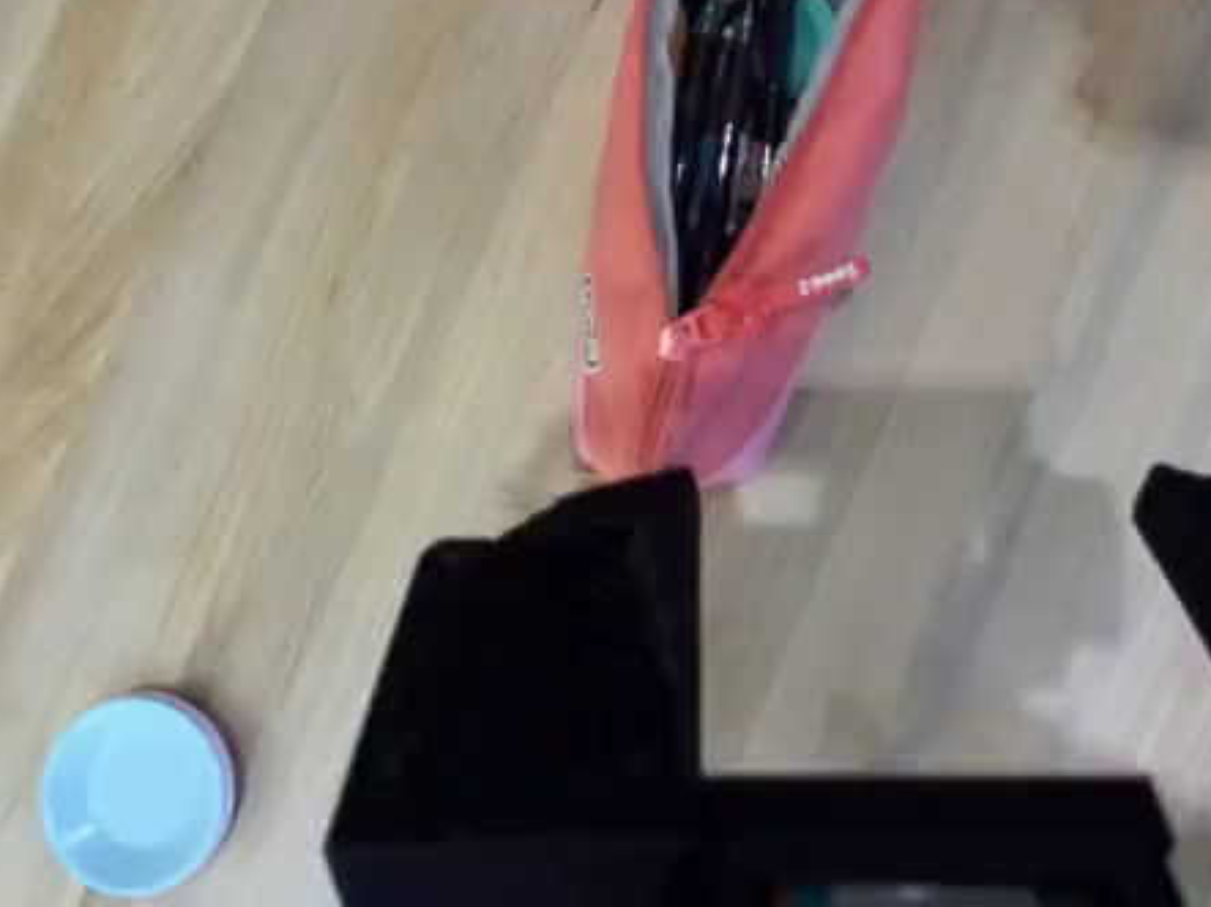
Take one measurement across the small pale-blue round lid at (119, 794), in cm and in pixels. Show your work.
Physical size ≈ 8.2 cm
Opposite edges: (42, 794), (233, 794)
Apparent size = 233 − 42 = 191 px
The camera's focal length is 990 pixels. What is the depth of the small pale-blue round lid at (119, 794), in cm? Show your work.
Distance from the camera = focal length × physical size / apparent size = 990 × 8.2 / 191 = 42.5 cm
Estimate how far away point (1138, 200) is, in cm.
39.9
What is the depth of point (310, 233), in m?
0.431
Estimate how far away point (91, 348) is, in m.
0.437
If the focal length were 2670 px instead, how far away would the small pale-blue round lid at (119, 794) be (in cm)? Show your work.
Distance from the camera = focal length × physical size / apparent size = 2670 × 8.2 / 191 = 114.6 cm
